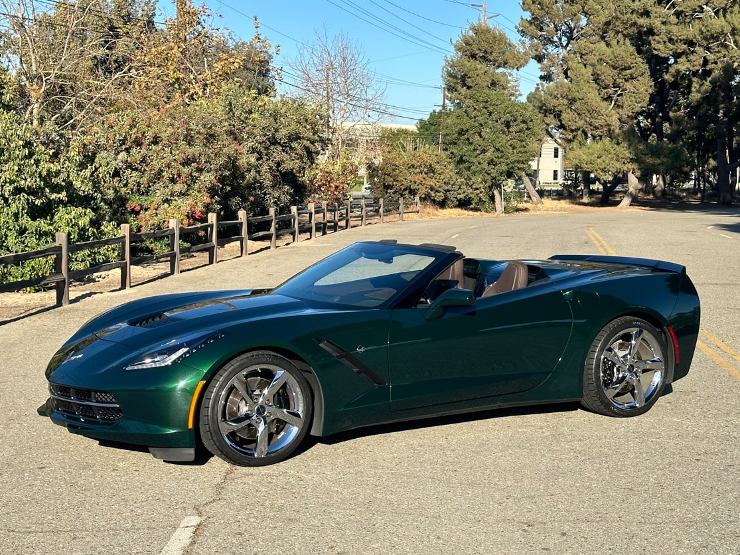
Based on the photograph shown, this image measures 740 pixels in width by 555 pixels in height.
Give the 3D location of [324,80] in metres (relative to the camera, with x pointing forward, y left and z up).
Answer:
(45.89, 2.45, 10.70)

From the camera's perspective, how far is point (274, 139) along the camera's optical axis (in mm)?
28114

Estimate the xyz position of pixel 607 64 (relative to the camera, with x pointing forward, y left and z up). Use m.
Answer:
(60.51, -17.06, 15.27)

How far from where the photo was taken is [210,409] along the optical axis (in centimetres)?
474

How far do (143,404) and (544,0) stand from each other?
64.4 metres

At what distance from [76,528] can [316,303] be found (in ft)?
6.87

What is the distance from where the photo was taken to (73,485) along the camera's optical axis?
15.4ft

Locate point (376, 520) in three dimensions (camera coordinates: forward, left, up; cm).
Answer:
(419, -3, -120)

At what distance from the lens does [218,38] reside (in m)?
32.1

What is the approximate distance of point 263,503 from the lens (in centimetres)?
439

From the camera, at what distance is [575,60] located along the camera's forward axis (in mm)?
61892

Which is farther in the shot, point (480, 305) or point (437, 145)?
point (437, 145)

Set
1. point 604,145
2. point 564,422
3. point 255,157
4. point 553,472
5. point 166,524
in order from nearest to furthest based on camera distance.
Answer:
point 166,524 → point 553,472 → point 564,422 → point 255,157 → point 604,145

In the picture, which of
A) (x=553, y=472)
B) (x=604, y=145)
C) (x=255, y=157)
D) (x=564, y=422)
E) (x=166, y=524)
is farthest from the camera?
(x=604, y=145)

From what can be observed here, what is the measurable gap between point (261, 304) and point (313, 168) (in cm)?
2654

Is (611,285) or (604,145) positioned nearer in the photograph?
(611,285)

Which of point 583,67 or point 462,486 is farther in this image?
point 583,67

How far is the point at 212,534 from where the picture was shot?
4001 millimetres

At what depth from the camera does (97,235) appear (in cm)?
1879

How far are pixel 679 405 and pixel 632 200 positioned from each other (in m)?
62.6

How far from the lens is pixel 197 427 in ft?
15.7

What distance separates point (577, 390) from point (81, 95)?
21519mm

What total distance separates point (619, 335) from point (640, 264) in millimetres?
1072
